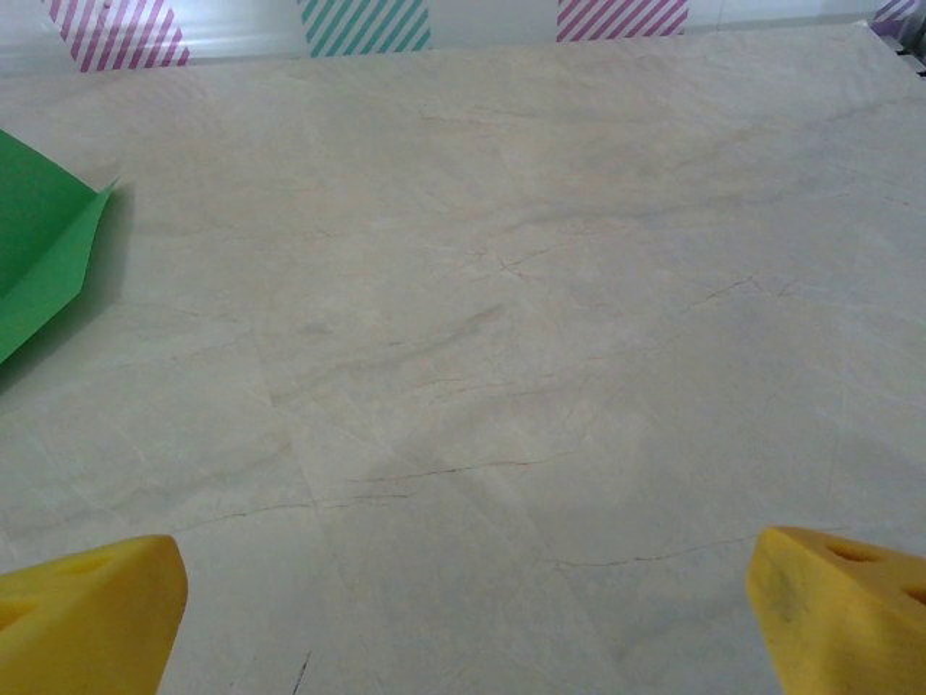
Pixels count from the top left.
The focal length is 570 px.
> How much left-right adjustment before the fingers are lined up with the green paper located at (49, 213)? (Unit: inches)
7.7 in to the left
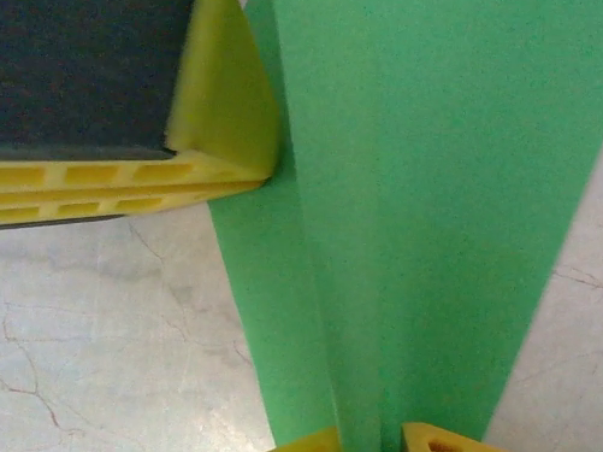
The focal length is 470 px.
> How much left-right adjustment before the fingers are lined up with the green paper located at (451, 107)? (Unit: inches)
0.6 in to the right
